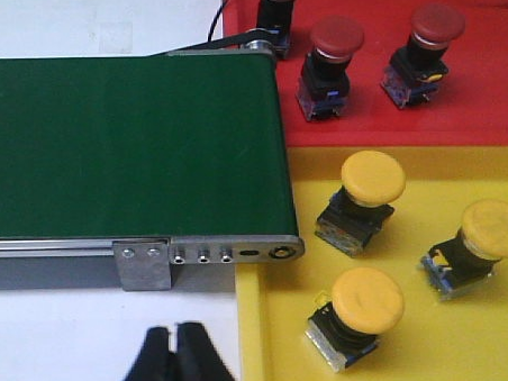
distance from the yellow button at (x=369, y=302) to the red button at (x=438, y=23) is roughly 23cm
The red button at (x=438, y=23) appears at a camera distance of 40cm.
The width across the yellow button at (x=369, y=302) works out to 4cm.
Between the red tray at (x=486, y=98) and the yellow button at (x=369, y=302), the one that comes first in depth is the yellow button.
